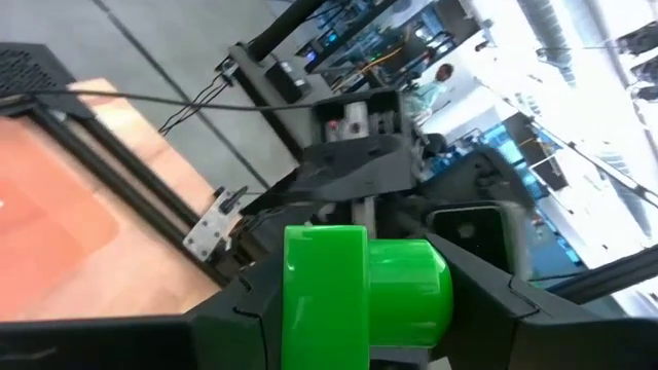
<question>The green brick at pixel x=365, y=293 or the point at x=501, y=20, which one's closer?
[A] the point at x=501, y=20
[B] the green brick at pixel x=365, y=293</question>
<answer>B</answer>
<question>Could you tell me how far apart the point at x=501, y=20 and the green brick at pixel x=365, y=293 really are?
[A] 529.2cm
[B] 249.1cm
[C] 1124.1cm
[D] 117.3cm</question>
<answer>A</answer>
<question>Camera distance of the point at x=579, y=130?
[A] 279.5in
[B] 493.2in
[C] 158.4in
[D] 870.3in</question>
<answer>C</answer>
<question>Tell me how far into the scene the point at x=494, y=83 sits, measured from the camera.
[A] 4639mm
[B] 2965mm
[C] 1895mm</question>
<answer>A</answer>
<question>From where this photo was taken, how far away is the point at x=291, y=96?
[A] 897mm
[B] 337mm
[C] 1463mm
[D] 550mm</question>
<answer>A</answer>
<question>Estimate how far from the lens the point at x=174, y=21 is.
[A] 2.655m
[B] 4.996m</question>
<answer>A</answer>
